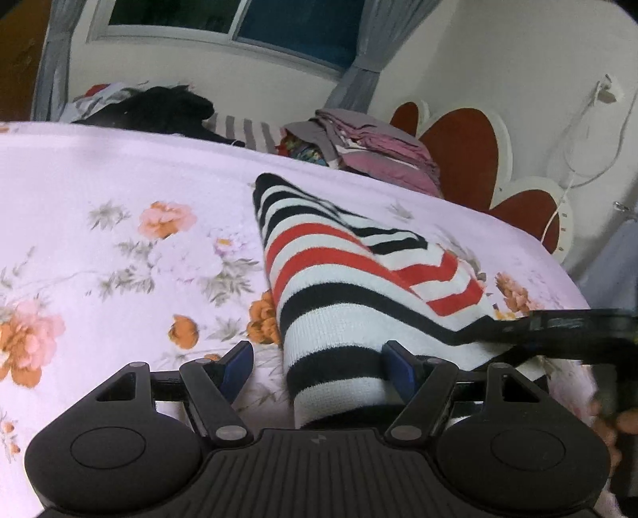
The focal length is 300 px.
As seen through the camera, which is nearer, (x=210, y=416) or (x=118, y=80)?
(x=210, y=416)

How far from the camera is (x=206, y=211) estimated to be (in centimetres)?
29.1

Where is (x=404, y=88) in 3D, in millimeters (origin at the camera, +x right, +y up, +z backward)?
(566, 1252, -1644)

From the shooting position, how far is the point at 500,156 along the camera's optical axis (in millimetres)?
1028

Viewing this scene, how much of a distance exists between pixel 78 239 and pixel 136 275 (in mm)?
76

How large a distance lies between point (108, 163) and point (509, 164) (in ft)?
4.303

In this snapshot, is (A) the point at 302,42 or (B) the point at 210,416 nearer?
(B) the point at 210,416

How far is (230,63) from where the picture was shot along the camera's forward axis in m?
1.340

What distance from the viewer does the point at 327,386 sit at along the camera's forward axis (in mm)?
125

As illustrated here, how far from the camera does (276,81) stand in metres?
1.491

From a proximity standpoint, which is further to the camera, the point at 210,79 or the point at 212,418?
the point at 210,79

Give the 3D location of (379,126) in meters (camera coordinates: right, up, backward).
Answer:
(0.239, 0.598, -1.064)

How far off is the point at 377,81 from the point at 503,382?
197.1cm

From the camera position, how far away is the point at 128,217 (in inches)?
9.40

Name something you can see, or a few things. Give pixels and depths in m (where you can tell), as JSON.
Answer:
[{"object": "window", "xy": [239, 24]}, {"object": "bed", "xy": [119, 179], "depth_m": 0.271}]

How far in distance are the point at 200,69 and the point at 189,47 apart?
0.561 ft

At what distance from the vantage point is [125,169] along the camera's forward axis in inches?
11.35

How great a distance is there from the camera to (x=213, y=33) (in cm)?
119.4
